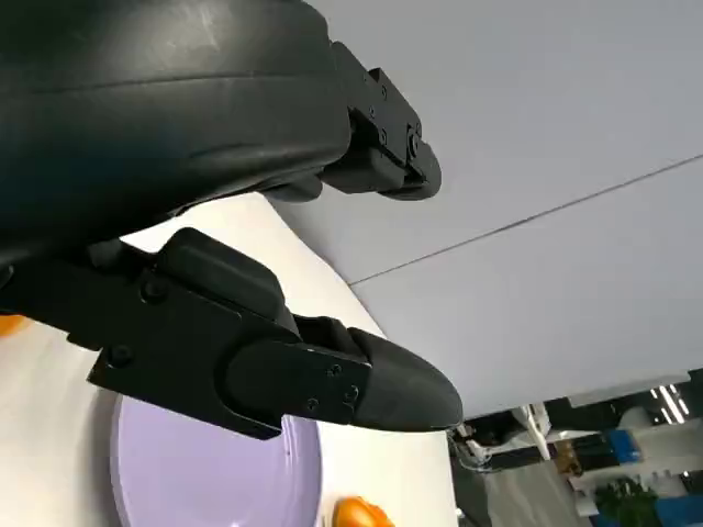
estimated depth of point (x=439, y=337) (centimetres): 56.0
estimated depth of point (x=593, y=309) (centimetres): 48.6
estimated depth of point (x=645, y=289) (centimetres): 45.8
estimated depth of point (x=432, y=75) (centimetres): 39.1
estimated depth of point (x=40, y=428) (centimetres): 21.6
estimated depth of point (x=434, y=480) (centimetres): 60.4
